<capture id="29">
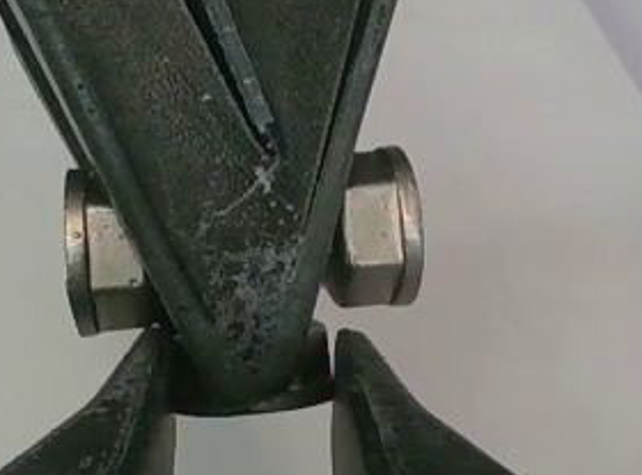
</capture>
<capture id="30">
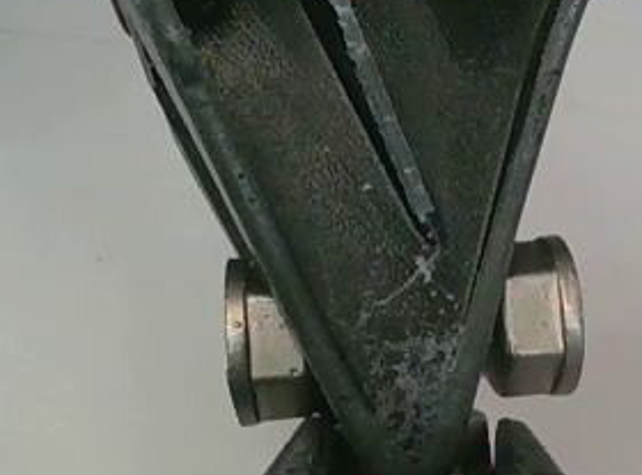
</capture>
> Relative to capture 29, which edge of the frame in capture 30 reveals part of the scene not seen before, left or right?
left
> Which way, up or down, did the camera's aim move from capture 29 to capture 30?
up
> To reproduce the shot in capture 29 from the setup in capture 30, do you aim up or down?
down
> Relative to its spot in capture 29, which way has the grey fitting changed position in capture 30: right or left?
right
